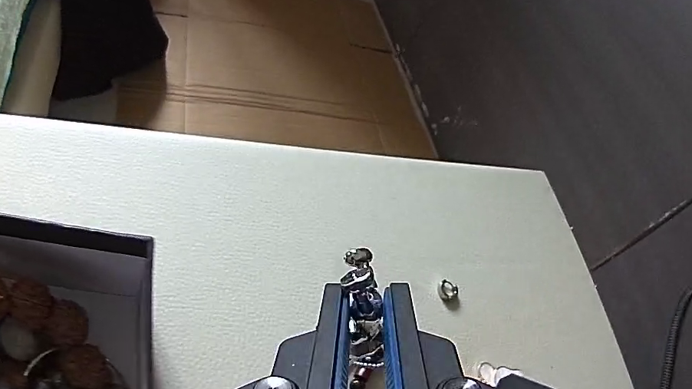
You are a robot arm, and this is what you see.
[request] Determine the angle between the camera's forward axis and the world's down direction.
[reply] 42°
